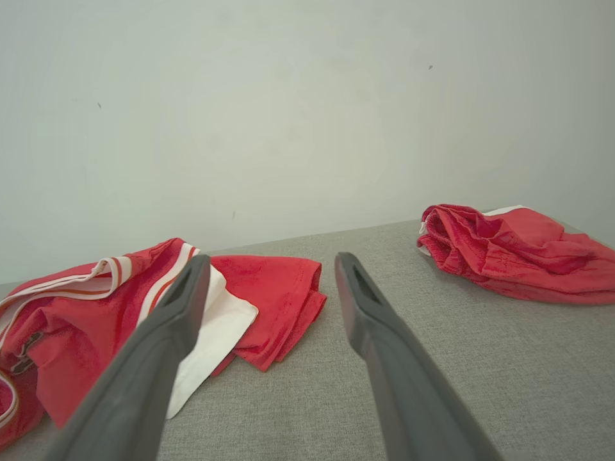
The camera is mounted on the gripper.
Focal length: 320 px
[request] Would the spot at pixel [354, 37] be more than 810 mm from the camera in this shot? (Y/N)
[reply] N.
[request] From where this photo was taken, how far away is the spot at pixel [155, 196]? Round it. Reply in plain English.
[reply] The spot at pixel [155, 196] lies at roughly 60 cm from the camera.
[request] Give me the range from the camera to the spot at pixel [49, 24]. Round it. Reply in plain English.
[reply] The depth of the spot at pixel [49, 24] is 49 cm.
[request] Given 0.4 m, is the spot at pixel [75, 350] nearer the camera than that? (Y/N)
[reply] Y.
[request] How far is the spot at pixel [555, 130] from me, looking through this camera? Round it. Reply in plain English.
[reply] Along the camera's viewing axis, the spot at pixel [555, 130] is 58 cm out.
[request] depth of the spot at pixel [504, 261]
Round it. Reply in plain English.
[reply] The estimated depth of the spot at pixel [504, 261] from the camera is 27 cm.
